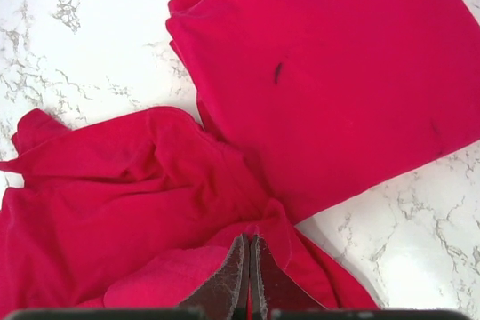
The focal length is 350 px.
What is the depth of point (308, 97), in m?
0.262
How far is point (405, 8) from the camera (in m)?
0.248
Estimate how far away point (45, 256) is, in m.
0.345
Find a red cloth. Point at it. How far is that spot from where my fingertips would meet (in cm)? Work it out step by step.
Where the fingertips would meet: pixel (250, 245), depth: about 14.9 cm
Red cloth: pixel (342, 85), depth: about 25.6 cm
Ahead = object depth - fingertip depth = 25.6 - 14.9 = 10.7 cm
Right of the fingertips: about 6.7 cm
Down from the fingertips: about -10.3 cm
Total distance = sqrt(ahead^2 + right^2 + down^2) = sqrt(10.7^2 + 6.7^2 + (-10.3)^2) = 16.3 cm
